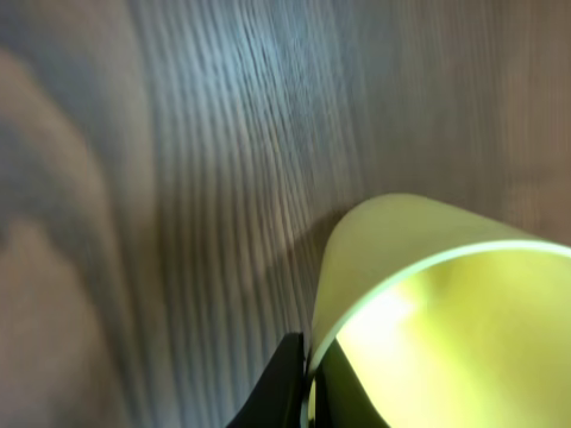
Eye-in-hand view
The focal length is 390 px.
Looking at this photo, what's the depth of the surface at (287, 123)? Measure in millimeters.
177 millimeters

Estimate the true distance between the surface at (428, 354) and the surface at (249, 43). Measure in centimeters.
15.0 centimeters

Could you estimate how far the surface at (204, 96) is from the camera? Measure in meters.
0.170 meters

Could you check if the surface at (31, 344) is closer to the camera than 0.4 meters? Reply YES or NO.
YES

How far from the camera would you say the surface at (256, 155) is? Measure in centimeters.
17.7 centimeters

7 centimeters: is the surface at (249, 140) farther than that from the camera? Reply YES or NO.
YES

